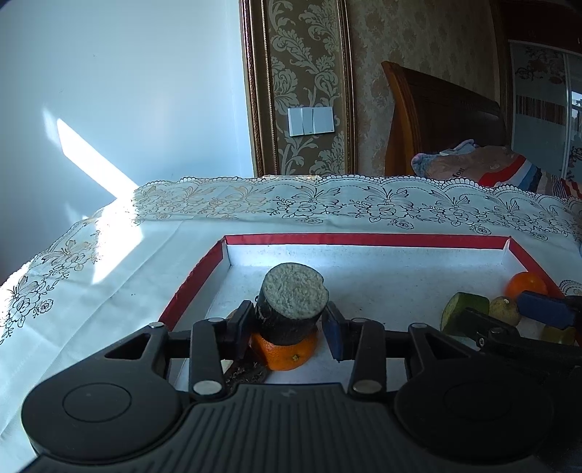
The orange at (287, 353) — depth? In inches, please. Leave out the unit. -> 5.8
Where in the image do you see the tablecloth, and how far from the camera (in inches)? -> (109, 277), 10.6 inches
